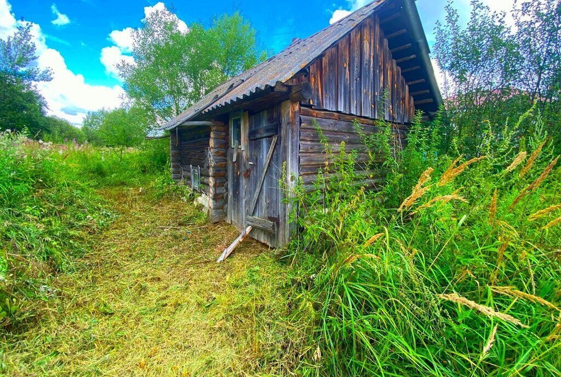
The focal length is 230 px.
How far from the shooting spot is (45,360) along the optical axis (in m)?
2.12

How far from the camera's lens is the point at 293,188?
3412 mm

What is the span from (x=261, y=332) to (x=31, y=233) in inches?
143

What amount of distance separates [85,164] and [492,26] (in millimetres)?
12168

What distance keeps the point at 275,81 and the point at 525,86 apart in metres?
6.56

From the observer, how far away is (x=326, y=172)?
3.74 meters

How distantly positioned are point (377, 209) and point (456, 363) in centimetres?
212

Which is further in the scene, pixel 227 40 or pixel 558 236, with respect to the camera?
pixel 227 40

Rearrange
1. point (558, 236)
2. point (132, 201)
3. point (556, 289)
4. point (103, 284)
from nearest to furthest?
point (556, 289) < point (558, 236) < point (103, 284) < point (132, 201)

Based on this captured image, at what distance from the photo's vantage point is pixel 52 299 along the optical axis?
2799 mm

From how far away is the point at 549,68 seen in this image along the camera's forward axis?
5.31 metres

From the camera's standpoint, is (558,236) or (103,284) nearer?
(558,236)

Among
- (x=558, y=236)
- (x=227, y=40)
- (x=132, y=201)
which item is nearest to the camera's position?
(x=558, y=236)

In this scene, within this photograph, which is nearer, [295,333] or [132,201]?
[295,333]

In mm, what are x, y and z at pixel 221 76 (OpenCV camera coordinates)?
(-3314, -6274, 12953)

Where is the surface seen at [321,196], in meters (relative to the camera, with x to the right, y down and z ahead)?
(0.70, 0.15, 3.95)

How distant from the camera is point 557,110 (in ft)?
16.6

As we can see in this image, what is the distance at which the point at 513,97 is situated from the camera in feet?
18.4

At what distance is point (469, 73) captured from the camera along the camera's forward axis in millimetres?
6203

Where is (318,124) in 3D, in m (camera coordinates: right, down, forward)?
(0.67, -1.12, 4.04)

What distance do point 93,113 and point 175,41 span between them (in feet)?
154

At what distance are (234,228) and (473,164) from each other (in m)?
5.20

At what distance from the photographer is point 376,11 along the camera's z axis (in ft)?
15.5
